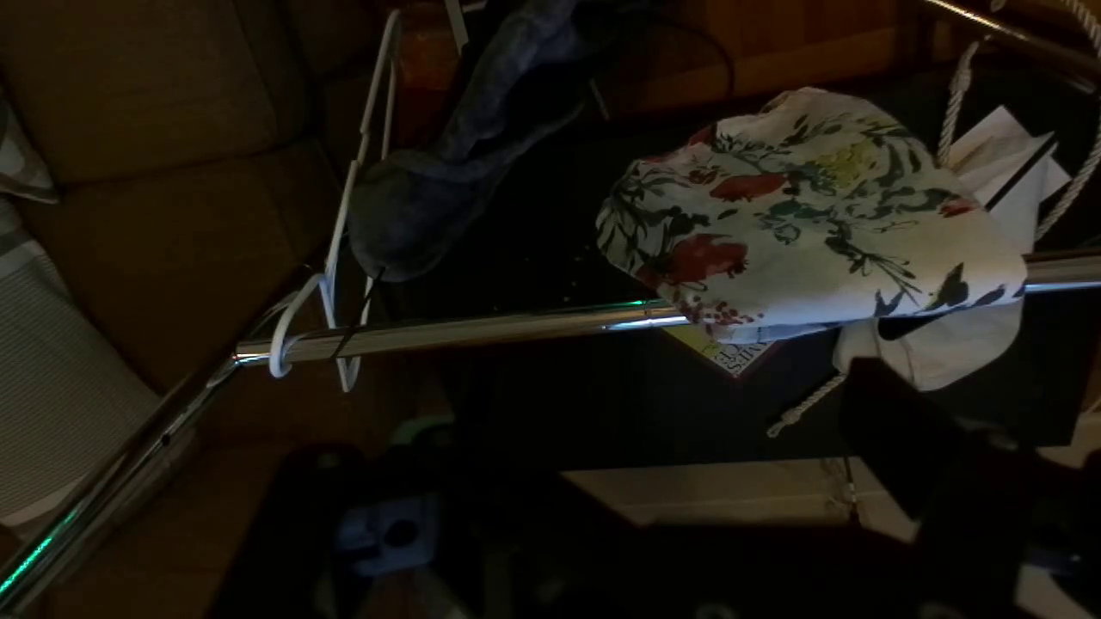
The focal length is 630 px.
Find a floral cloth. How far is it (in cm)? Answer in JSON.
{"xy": [816, 223], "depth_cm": 40.0}
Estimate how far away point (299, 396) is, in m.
1.05
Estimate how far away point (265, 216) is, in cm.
86.4
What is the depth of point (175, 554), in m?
1.00
